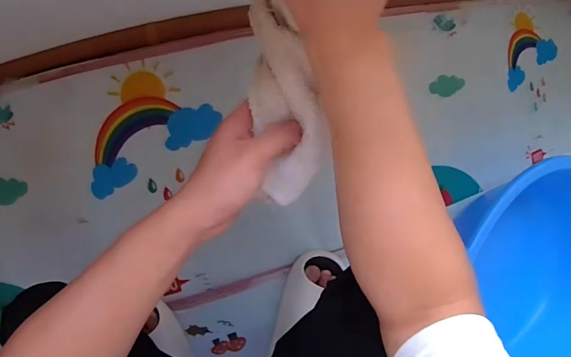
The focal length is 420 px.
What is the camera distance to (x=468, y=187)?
2.642ft

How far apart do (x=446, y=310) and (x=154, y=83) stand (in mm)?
532

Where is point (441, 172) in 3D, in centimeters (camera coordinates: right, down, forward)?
(31.3, -0.8, 79.3)

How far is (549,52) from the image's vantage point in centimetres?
85.1

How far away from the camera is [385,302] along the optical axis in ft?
0.961

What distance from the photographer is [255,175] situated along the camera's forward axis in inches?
11.71

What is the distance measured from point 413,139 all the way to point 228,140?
5.23 inches

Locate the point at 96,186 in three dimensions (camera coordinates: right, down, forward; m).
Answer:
(-0.295, 0.017, 0.600)

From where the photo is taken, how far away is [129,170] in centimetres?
61.9

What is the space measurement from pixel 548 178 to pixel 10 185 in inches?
36.56

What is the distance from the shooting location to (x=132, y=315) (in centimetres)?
28.7

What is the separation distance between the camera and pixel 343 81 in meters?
0.255

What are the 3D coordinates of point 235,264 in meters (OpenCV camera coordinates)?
(-0.085, 0.147, 0.692)

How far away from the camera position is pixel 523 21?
82.5cm

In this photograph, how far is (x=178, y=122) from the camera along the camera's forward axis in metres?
0.648
